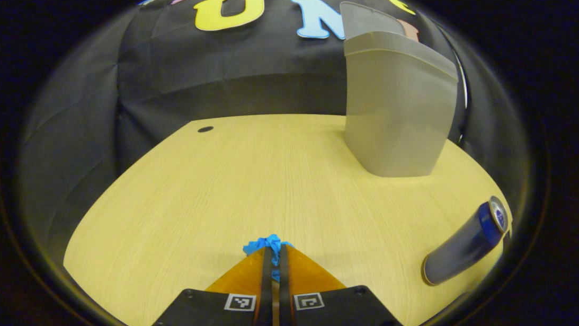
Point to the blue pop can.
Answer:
(467,242)

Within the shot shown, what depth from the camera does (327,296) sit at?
57 millimetres

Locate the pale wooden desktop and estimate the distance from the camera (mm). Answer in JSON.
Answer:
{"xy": [231, 192], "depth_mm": 244}

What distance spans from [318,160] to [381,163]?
0.405 feet

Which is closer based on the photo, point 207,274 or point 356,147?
point 207,274

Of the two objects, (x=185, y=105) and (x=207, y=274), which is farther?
(x=185, y=105)

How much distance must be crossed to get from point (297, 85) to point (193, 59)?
17.84 inches

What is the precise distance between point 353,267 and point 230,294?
0.449 feet

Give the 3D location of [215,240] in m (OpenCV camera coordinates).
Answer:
(-0.086, 0.103, 0.166)

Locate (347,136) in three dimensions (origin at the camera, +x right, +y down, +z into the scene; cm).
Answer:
(14.0, -7.3, 38.7)

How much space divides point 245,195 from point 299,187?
0.084 m

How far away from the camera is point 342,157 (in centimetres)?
34.7

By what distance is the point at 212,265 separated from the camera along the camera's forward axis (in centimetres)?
13.5

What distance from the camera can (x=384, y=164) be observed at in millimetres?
271

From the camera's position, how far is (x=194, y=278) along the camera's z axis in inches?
4.57

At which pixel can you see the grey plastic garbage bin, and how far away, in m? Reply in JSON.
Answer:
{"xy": [396, 106], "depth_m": 0.211}

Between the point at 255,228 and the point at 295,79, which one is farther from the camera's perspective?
the point at 295,79

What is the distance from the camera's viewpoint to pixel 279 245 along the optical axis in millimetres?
135

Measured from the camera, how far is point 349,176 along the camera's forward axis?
28.5 cm

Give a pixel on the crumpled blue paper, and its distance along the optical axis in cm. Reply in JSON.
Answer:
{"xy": [264, 243], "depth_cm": 14.0}

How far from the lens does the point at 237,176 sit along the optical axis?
0.923ft
